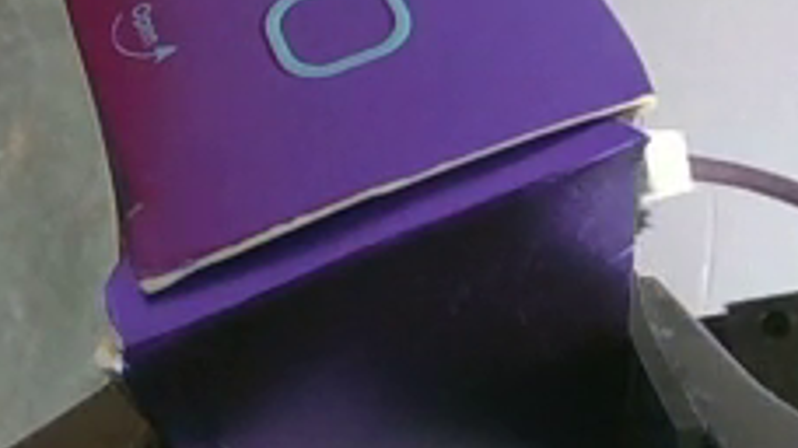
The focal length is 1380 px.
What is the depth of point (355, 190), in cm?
9.2
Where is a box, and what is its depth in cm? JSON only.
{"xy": [362, 78], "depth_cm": 9.8}
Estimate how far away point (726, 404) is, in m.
0.103
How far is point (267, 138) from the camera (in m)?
0.094
